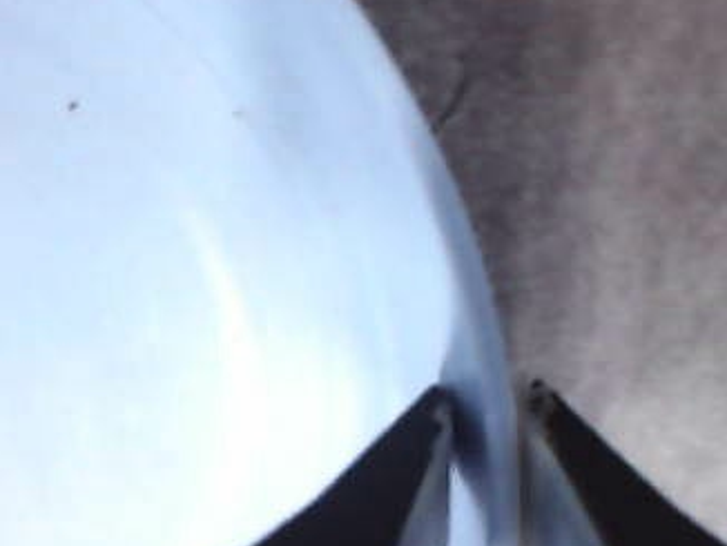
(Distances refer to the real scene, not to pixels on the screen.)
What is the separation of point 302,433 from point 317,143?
46 mm

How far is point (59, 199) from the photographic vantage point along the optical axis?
155mm

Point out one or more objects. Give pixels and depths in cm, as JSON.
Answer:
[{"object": "blue plate", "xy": [61, 195], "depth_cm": 15.5}]

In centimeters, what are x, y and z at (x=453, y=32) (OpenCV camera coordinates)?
(1.2, -3.2, 13.2)

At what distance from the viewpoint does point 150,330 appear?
0.523 feet

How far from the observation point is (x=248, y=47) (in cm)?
13.7

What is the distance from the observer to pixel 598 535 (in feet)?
0.298

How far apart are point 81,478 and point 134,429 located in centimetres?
1.4

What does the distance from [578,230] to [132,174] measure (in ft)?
0.212

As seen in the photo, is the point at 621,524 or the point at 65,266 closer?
the point at 621,524

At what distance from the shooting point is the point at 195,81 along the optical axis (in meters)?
0.142

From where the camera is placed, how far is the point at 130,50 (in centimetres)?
14.3

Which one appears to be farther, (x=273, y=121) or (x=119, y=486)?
(x=119, y=486)

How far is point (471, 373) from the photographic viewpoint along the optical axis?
0.128 metres

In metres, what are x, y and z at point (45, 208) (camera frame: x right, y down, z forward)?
(-0.046, -0.010, 0.156)

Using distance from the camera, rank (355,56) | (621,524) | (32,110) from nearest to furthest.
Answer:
(621,524) → (355,56) → (32,110)

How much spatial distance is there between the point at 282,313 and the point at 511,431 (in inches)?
1.61

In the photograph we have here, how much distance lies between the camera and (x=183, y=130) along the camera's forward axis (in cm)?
14.6
